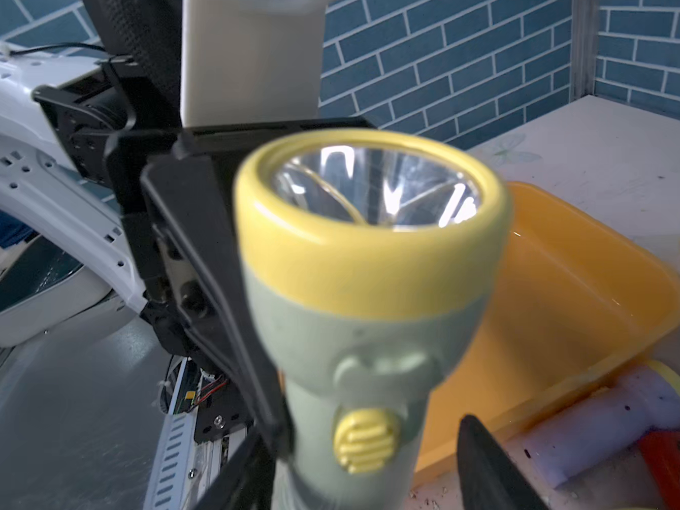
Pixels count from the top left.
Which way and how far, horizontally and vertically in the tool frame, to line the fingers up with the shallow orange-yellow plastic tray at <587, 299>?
right: 246 mm, then down: 134 mm
